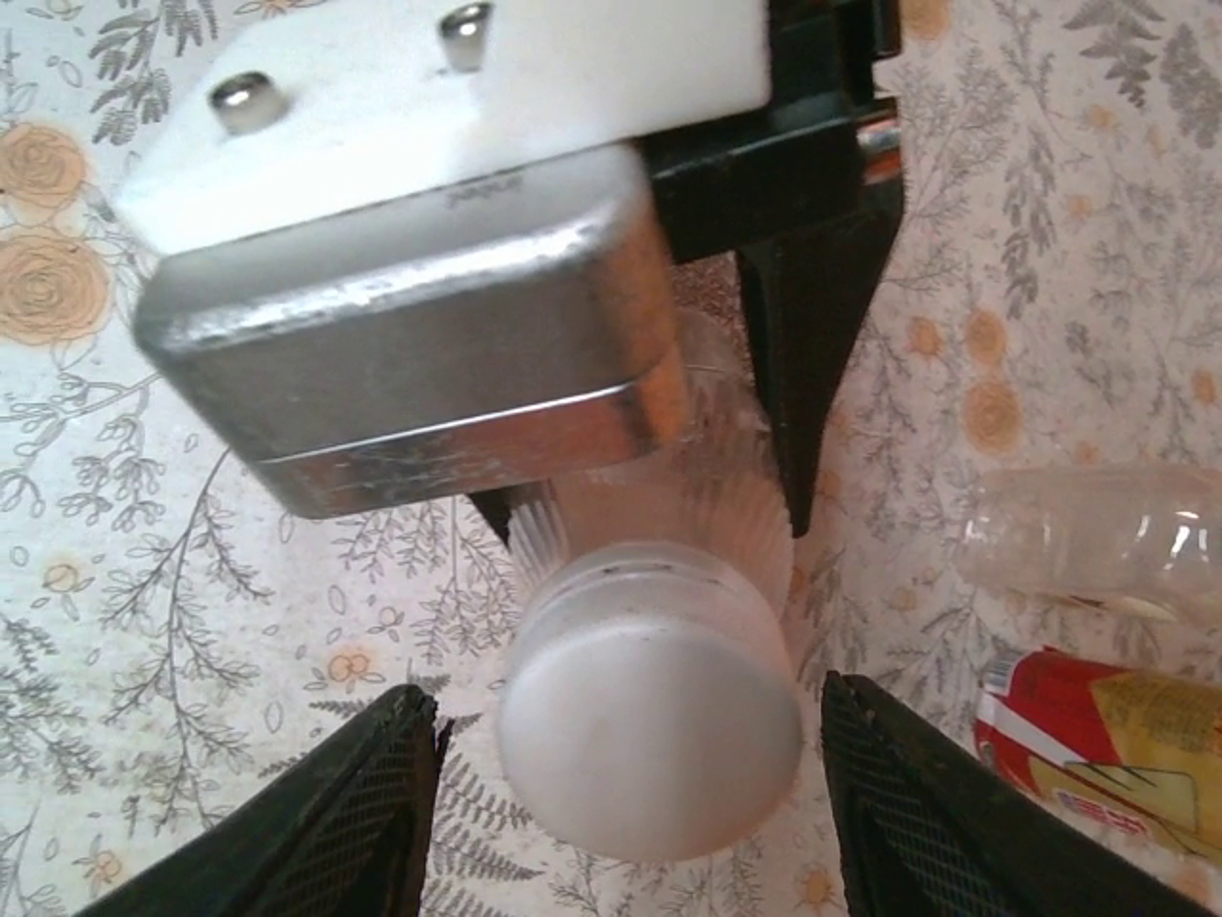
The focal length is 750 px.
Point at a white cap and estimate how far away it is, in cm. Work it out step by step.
Pixel: (652, 725)
Edge pixels: (650, 547), (650, 860)
Size in the image = 860 - 547 = 313 px
Physical size ≈ 4.1 cm
Distance = focal length * physical size / size in the image = 750 * 4.1 / 313 = 9.8 cm
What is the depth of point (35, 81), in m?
0.247
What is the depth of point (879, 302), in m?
0.356
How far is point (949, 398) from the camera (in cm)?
36.7
